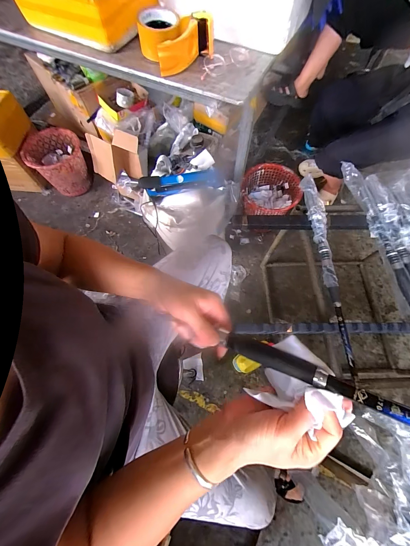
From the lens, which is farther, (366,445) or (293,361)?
(366,445)

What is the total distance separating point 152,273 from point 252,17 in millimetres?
952

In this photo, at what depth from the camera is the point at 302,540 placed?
2.665ft

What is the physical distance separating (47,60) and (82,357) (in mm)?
1455

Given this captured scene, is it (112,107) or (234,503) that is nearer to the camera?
(234,503)

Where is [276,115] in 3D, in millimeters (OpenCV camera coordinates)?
(427, -944, 1398)

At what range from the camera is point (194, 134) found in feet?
3.81

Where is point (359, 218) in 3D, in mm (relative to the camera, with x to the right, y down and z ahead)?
(475, -168, 716)

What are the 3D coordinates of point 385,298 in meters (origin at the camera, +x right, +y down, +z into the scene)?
(0.882, 0.123, 1.138)

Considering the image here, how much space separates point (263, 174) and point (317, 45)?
0.68m

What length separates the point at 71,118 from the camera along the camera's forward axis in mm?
1361

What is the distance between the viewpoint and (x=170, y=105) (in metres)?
1.17

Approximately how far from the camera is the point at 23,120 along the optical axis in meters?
1.20

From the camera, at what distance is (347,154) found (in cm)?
93.7

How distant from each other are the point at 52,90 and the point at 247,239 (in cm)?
129.3

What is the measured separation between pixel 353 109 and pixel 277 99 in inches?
18.13

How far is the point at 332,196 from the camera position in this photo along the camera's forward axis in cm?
126.9

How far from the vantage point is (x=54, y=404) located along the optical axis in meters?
0.21

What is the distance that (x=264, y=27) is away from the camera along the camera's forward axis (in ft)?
2.56

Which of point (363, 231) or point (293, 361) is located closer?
point (293, 361)

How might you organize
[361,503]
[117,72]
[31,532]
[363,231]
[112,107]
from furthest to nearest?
[363,231] > [112,107] > [117,72] > [361,503] > [31,532]

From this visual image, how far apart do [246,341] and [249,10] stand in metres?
1.01

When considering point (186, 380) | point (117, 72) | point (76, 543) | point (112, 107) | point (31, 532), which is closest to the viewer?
point (31, 532)
